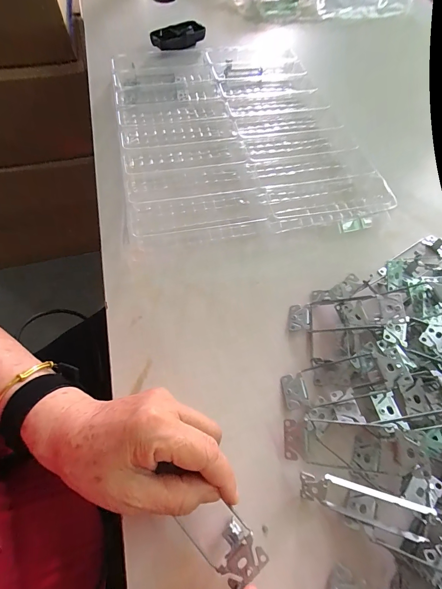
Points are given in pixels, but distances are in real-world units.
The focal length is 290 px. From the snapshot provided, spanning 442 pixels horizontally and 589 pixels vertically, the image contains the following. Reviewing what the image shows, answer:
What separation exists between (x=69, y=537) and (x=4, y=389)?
161 millimetres

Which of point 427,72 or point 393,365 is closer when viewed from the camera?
point 393,365

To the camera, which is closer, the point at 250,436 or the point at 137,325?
the point at 250,436

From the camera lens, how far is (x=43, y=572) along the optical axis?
0.814 ft

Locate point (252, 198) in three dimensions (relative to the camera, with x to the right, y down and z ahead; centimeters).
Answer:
(4.3, -13.2, 40.5)

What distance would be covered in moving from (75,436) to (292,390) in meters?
0.186

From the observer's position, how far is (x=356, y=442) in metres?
0.263

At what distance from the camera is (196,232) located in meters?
0.371

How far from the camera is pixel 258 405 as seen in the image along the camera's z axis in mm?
279

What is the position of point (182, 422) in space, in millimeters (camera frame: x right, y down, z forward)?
(-28, 93, 212)

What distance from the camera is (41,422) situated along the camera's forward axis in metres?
0.220

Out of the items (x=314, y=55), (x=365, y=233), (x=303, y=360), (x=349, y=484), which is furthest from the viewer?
(x=314, y=55)

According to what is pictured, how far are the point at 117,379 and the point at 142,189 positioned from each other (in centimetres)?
25.6

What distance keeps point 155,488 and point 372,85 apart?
1110 millimetres

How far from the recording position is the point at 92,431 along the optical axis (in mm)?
205

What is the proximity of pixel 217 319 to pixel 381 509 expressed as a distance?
215mm

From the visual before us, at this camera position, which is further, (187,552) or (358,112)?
(358,112)

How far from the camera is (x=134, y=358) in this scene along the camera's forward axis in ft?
0.961

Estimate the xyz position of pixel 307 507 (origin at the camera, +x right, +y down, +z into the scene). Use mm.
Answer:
(71, 175, 242)

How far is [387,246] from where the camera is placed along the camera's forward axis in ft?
1.224

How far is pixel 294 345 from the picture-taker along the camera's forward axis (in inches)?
12.06

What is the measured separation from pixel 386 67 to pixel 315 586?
1109 mm

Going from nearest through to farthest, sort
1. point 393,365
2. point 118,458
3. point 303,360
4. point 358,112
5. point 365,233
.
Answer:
point 118,458, point 393,365, point 303,360, point 365,233, point 358,112
